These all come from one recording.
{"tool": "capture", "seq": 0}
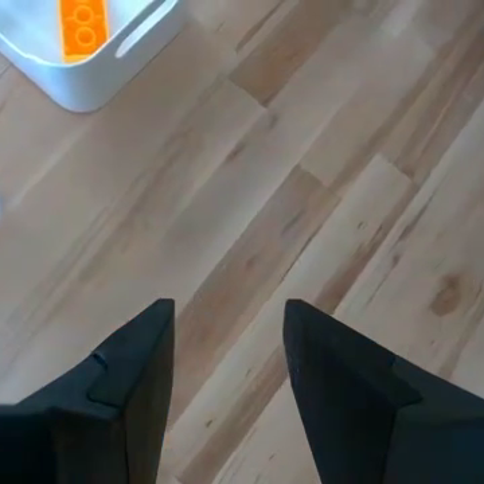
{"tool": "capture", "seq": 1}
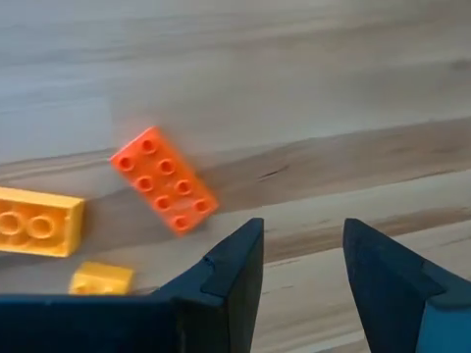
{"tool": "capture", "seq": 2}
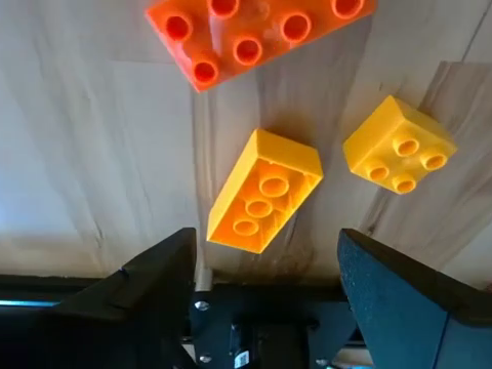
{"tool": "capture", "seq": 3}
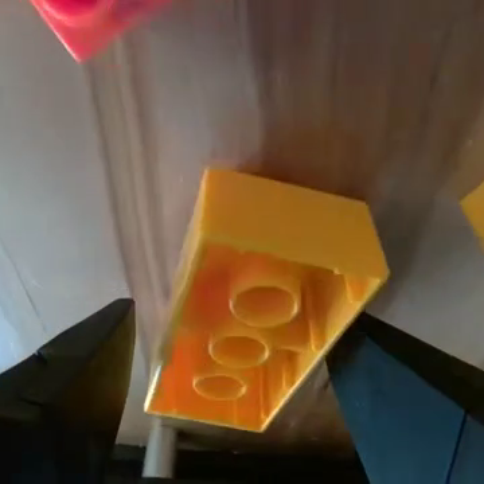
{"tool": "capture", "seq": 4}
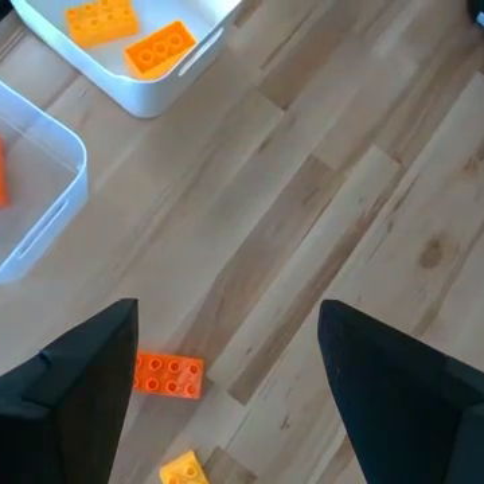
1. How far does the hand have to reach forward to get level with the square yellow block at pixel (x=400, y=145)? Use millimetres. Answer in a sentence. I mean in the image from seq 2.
The approach-axis offset between the TCP and the square yellow block at pixel (x=400, y=145) is 33 mm.
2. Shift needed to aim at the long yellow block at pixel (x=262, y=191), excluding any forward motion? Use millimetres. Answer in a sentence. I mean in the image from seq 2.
To line the gripper up with the long yellow block at pixel (x=262, y=191), it should move 2 mm to the left and 4 mm up.
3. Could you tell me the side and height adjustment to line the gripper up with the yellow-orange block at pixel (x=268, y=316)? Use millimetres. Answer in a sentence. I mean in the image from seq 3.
Getting the TCP in line with the yellow-orange block at pixel (x=268, y=316) takes 3 mm to the right and 16 mm up.
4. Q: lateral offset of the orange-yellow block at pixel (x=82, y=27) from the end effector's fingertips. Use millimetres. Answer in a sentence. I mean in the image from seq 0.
The left/right displacement of the orange-yellow block at pixel (x=82, y=27) relative to the tool tip is 88 mm to the left.
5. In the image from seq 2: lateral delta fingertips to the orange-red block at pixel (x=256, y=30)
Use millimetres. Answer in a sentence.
The lateral shift required before the jaws line up with the orange-red block at pixel (x=256, y=30) is 6 mm to the left.
